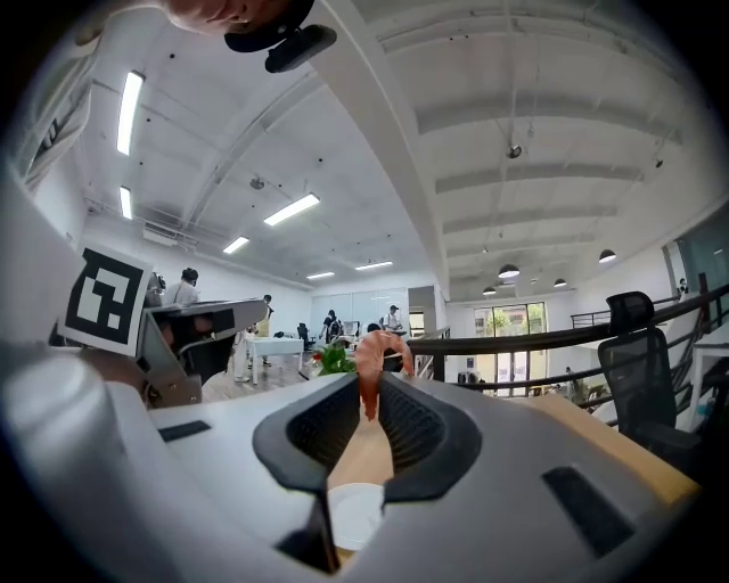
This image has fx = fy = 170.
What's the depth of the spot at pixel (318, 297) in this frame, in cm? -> 677.9 cm
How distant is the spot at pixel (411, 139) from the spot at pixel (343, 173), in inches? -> 54.7 in
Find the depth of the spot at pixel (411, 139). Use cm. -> 201.7 cm
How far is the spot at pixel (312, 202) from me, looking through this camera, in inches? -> 92.9 in
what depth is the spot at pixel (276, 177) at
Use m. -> 2.735 m
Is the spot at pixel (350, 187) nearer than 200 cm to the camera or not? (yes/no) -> no
